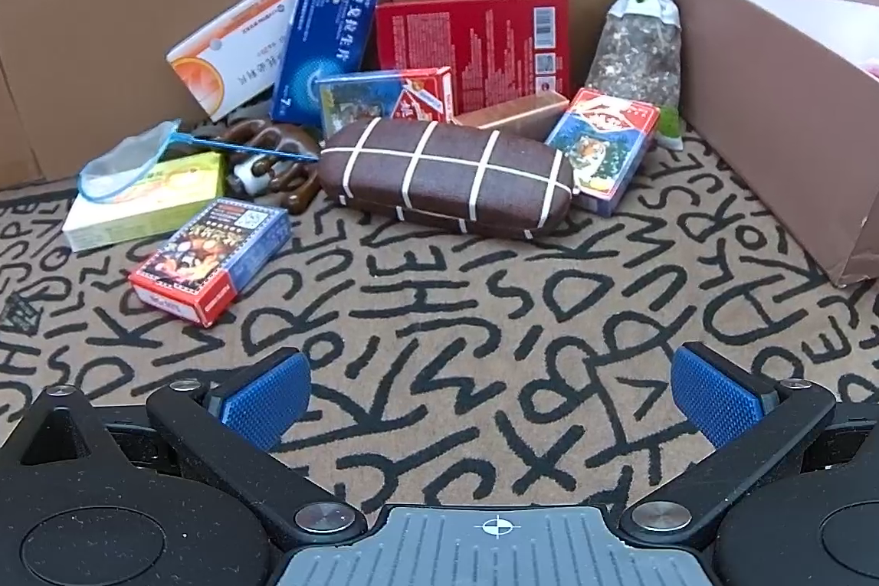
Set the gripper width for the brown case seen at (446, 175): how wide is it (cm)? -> About 6.2 centimeters
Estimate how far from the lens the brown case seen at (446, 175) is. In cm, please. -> About 31.4 centimeters
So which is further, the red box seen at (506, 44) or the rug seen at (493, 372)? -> The red box
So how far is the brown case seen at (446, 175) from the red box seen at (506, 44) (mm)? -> About 126 millimeters
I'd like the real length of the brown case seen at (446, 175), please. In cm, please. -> About 15.1 centimeters
